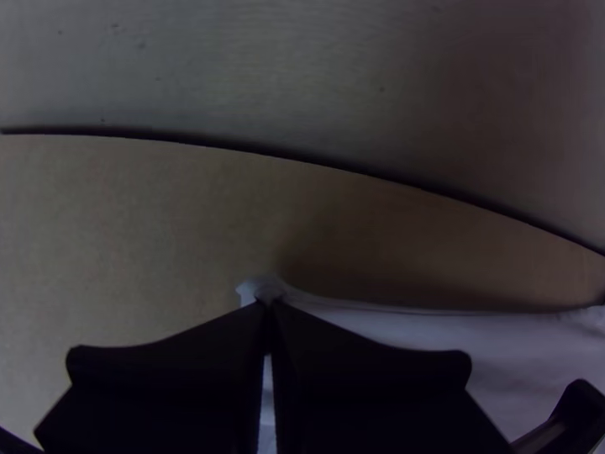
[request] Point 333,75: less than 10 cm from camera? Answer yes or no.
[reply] no
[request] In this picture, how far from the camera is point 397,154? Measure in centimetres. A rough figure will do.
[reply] 18
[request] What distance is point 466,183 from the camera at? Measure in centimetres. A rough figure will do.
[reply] 19
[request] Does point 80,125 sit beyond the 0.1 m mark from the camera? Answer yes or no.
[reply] yes
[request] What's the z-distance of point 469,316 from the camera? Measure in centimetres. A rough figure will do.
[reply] 15
